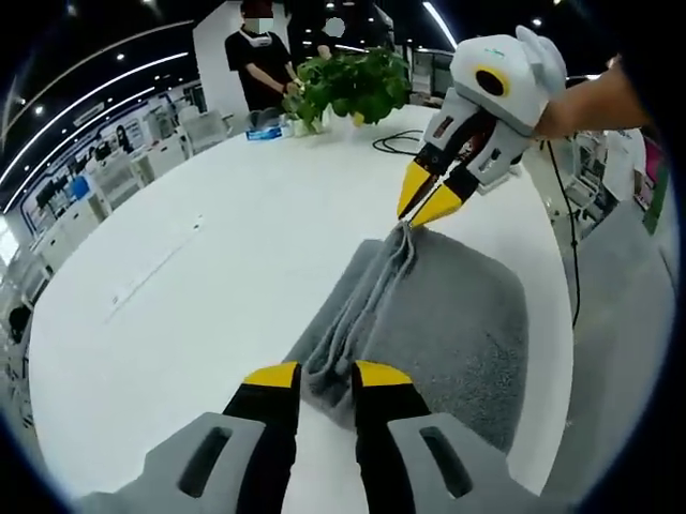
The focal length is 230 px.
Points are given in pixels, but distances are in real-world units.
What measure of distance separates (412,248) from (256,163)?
51.0 cm

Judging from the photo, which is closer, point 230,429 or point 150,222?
point 230,429

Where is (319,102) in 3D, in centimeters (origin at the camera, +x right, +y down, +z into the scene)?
(-4.9, -43.5, 51.5)

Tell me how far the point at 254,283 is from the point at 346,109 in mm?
510

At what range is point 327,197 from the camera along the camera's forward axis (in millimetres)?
376

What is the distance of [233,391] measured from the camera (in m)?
0.163

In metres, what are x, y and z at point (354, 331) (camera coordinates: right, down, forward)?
(0.013, 0.054, 0.167)

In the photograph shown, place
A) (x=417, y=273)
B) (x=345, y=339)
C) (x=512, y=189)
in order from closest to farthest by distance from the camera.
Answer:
1. (x=345, y=339)
2. (x=417, y=273)
3. (x=512, y=189)

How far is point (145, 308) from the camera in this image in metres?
0.227

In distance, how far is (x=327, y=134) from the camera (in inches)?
27.13

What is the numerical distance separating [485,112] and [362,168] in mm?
331

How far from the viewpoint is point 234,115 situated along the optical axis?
223.4 centimetres

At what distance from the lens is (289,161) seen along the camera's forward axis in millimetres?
526

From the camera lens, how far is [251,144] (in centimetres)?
72.7

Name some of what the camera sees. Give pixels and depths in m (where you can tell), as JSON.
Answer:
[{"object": "towel", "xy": [449, 331]}, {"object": "leafy green plant", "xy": [347, 86], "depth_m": 0.476}, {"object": "smooth white oval table", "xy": [182, 277], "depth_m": 0.266}]

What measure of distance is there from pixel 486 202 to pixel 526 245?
12.0cm

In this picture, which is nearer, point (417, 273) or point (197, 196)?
point (417, 273)

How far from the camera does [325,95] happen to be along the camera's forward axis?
0.498m
